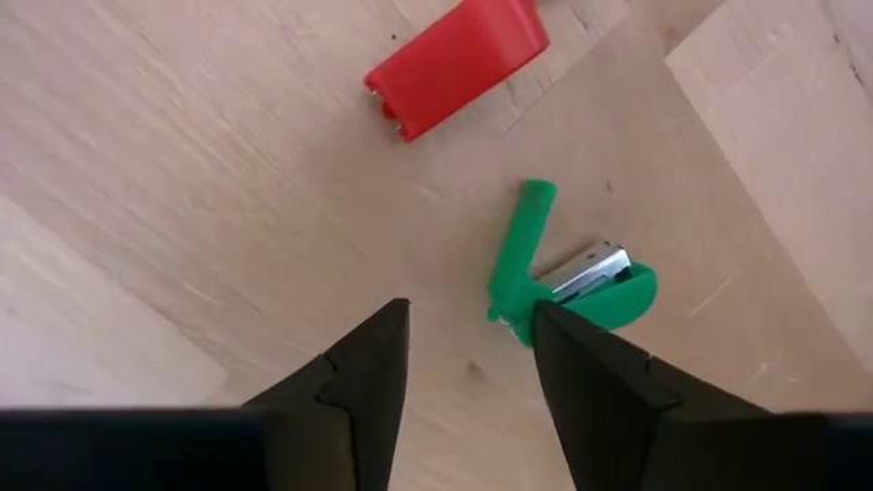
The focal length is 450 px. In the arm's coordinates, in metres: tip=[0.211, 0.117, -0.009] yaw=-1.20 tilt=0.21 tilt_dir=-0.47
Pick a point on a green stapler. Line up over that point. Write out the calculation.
Green stapler: pixel (559, 278)
Going straight down, the gripper lands at: (476, 319)
Offset right in the image ~ 0.020 m
Offset up in the image ~ 0.010 m
Image right, in the arm's axes = (cos(yaw), sin(yaw)) = (cos(-1.20), sin(-1.20)) = (0.362, -0.932)
Image up, in the arm's axes = (-sin(yaw), cos(yaw)) = (0.932, 0.362)
Move = offset right * image right + offset up * image up = 0.020 * (0.362, -0.932) + 0.010 * (0.932, 0.362) = (0.017, -0.015) m
Goal = tip + move = (0.211, 0.117) + (0.017, -0.015) = (0.228, 0.102) m
Length of the move = sqrt(0.017**2 + (-0.015)**2) = 0.023 m
Lined up before moving (within 0.02 m)? 0.023 >= 0.02, so no
